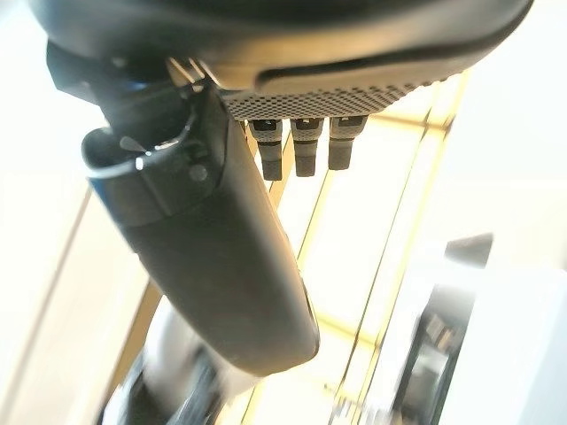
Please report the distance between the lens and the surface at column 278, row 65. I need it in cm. approx. 4.9 cm
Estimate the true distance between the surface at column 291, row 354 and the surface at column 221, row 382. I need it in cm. approx. 13.5 cm
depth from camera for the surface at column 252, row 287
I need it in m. approx. 0.072 m
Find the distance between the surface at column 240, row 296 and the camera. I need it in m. approx. 0.072 m
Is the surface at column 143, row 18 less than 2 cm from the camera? no
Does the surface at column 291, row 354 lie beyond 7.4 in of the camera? no
